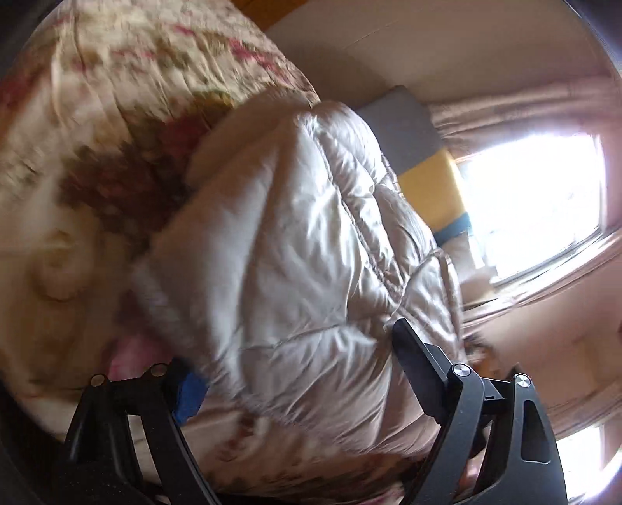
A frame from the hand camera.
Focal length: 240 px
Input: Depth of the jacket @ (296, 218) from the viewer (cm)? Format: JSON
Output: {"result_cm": 8.7}
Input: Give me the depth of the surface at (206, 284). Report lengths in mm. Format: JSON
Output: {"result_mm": 68}
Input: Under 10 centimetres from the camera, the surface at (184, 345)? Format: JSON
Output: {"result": true}
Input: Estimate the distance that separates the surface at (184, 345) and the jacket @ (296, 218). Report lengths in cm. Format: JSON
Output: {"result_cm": 6.0}
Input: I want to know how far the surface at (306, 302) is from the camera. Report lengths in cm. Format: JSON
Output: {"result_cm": 8.8}
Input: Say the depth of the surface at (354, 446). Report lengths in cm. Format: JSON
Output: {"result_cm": 9.8}
